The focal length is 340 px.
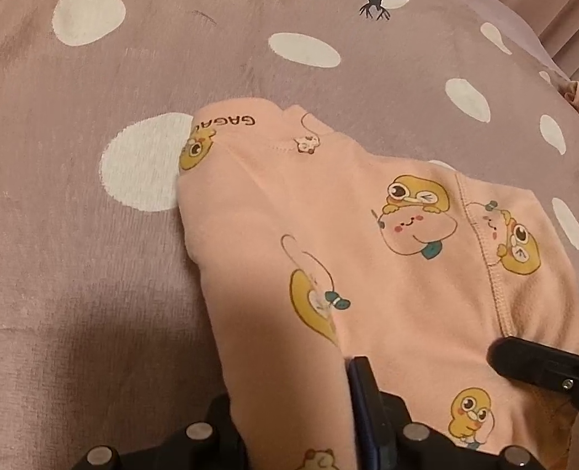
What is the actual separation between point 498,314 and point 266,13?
0.325 meters

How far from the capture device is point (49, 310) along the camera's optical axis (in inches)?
4.31

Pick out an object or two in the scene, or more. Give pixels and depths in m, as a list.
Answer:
- bed cover (34, 265): 0.117 m
- peach baby garment (366, 265): 0.138 m

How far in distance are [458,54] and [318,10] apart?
18.8cm

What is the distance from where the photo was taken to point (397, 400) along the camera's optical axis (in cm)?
8.9

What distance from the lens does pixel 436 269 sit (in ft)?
0.458

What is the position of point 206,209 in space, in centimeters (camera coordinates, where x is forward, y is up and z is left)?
(11.6, 0.9, 2.9)

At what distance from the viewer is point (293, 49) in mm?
271

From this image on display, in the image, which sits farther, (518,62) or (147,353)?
(518,62)

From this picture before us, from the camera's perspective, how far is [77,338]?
0.108 meters

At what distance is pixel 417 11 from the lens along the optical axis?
1.135ft

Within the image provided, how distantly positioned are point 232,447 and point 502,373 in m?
0.117

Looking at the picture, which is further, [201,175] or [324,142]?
[324,142]

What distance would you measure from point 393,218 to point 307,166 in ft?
0.150

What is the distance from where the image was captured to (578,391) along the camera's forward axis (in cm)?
9.0

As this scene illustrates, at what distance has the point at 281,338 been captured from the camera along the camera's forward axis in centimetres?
8.6

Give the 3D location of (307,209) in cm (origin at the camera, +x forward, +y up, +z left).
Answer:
(13.9, 1.0, -0.7)

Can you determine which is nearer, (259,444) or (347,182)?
(259,444)
